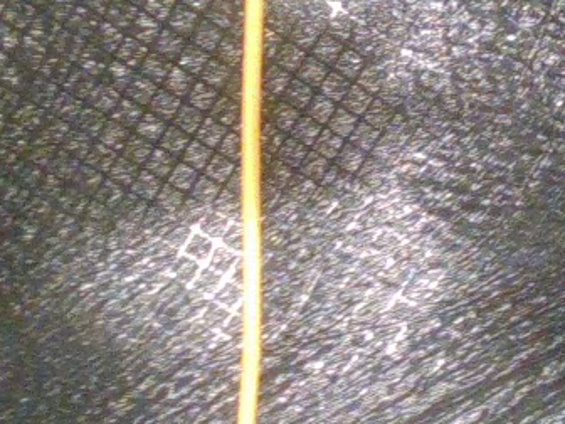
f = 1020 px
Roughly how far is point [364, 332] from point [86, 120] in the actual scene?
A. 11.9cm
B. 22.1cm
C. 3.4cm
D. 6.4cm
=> A
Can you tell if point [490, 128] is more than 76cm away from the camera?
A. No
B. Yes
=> A
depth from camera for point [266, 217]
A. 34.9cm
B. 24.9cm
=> A
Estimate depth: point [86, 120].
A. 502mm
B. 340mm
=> B
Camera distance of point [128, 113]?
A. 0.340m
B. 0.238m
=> A
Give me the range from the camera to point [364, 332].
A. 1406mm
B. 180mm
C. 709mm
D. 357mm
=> D
